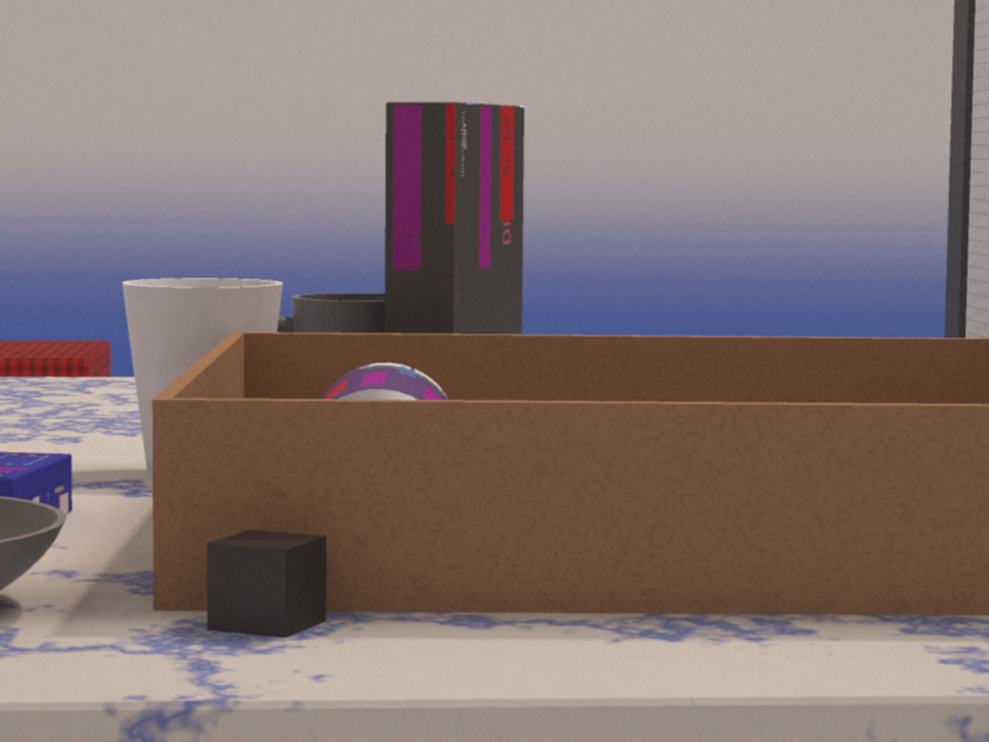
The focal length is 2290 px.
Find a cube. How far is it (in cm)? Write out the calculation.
Pixel: (267, 583)
Opposite edges: (208, 583), (325, 583)
Apparent size = 325 - 208 = 117 px
Real size: about 4.1 cm
Depth = focal length * real size / apparent size = 2290 * 4.1 / 117 = 80.2 cm
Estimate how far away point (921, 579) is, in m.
0.81
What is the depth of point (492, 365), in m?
1.10
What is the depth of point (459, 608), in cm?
81.0
